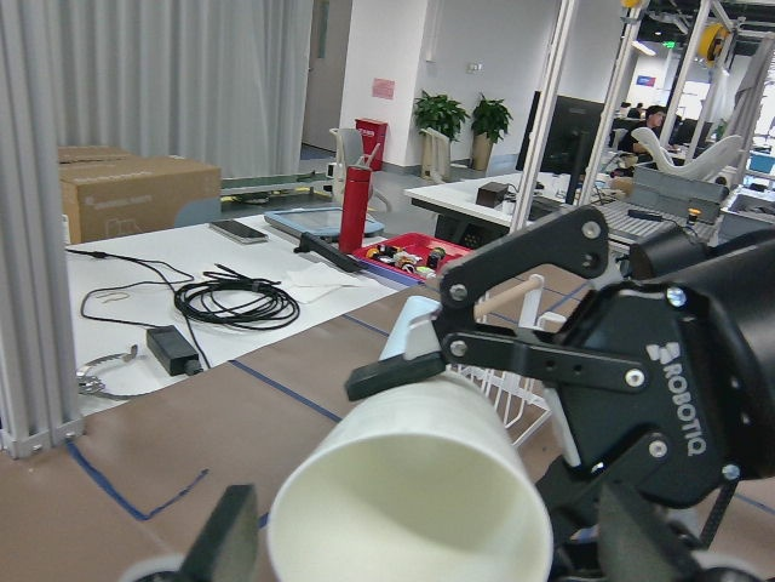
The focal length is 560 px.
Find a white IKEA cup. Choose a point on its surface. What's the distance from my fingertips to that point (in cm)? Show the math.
Where the fingertips would meet: at (433, 494), depth ≈ 16.0 cm
White IKEA cup: at (415, 491), depth ≈ 19.6 cm
Ahead = object depth - fingertip depth = 19.6 - 16.0 = 3.6 cm
Right of the fingertips ≈ -0.4 cm
Down from the fingertips ≈ 1.2 cm
Total distance = √(ahead² + right² + down²) = √(3.6² + (-0.4)² + 1.2²) = 3.8 cm
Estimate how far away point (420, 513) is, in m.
0.194
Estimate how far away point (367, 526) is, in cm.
18.9
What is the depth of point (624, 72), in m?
1.751
